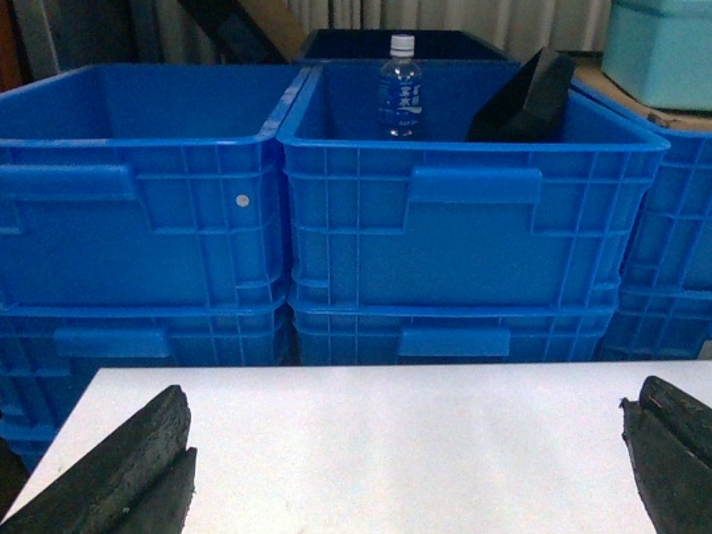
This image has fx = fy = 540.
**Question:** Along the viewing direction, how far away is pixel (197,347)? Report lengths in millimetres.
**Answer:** 502mm.

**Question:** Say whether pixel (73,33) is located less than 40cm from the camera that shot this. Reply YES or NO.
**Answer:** NO

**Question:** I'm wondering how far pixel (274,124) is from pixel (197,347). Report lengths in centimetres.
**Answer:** 21.8cm

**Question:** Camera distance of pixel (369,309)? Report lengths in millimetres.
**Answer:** Approximately 486mm.

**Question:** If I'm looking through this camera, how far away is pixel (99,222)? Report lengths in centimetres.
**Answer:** Roughly 44.0cm from the viewpoint.

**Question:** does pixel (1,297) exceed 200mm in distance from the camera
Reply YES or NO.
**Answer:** YES

